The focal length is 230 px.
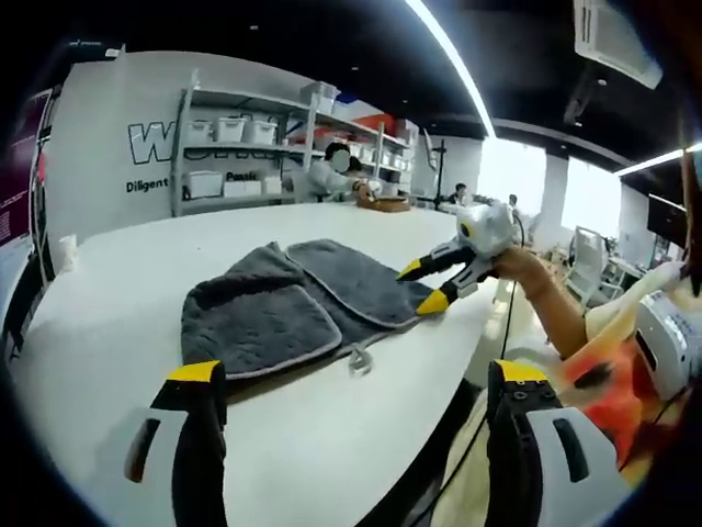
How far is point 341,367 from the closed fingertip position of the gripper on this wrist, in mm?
116

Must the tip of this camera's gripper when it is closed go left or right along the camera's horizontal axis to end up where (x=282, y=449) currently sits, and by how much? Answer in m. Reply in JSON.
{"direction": "left", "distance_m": 0.053}

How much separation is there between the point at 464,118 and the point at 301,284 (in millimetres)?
5573

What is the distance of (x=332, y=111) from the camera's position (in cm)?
267.1

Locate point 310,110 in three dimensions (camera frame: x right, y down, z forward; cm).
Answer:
(-53.4, -183.0, 231.6)

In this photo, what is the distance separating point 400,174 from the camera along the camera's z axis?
4581 millimetres

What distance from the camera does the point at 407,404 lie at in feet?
0.602

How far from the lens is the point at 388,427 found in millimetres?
159

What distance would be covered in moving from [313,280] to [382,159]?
3898 mm

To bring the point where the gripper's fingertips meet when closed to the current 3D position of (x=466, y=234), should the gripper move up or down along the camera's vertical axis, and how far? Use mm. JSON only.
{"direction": "up", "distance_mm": 94}

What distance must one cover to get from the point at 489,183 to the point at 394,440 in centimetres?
600.0

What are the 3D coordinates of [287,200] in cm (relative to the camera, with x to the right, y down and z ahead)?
(-84.1, -78.5, 273.8)

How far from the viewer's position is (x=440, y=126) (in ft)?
15.986

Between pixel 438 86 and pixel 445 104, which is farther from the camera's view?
pixel 445 104

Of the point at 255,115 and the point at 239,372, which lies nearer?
the point at 239,372

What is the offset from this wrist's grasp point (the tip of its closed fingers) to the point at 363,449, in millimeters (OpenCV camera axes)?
(9, 92, 13)

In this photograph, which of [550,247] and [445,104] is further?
[550,247]

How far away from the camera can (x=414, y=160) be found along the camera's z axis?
509.1 centimetres

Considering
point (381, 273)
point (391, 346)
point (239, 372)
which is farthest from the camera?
point (381, 273)

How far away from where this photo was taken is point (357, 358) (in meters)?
0.240

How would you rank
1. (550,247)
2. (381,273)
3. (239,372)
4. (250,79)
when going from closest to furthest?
(239,372)
(381,273)
(250,79)
(550,247)

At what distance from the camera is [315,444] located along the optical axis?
0.138 meters

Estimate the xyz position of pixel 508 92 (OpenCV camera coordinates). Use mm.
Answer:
(2583, -2886, 2477)

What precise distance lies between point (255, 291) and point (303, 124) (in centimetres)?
334.5

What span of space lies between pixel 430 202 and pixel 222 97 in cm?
249.4

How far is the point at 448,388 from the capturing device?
0.665ft

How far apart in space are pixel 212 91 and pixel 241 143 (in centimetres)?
66.5
